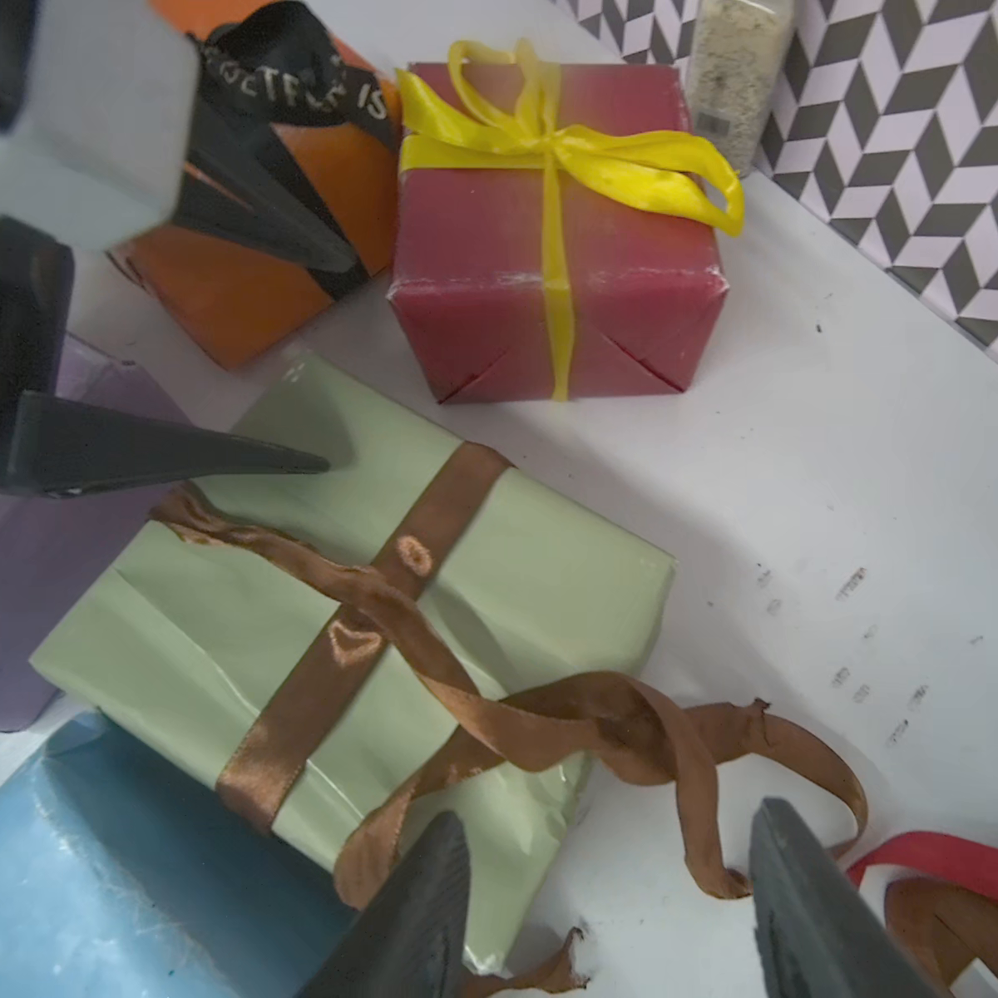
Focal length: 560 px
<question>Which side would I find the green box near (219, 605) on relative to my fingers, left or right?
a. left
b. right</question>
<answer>a</answer>
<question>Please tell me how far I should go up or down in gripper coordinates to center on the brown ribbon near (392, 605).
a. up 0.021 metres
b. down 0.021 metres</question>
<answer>b</answer>
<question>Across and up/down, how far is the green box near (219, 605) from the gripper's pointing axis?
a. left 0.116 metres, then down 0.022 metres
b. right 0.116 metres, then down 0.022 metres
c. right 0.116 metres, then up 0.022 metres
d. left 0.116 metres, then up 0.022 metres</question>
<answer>a</answer>
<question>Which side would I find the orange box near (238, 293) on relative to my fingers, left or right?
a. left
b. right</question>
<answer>a</answer>
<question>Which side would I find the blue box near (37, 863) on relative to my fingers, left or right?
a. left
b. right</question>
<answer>a</answer>
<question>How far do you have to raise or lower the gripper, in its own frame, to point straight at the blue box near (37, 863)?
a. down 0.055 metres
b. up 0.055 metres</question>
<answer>a</answer>
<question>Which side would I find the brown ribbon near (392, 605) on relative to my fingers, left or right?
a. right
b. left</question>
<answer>b</answer>
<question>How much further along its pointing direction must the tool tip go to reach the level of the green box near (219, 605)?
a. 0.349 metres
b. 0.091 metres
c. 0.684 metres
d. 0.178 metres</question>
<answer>b</answer>
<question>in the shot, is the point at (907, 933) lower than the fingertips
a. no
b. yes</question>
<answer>b</answer>
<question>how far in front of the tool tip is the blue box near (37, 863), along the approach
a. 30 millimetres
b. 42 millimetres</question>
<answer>a</answer>
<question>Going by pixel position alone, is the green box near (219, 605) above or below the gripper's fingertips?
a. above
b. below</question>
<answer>a</answer>
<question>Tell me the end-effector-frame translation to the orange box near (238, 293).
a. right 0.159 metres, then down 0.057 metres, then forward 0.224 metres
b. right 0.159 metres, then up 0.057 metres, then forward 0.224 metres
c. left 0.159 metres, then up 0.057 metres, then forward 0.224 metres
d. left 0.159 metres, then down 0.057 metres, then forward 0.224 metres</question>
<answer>c</answer>
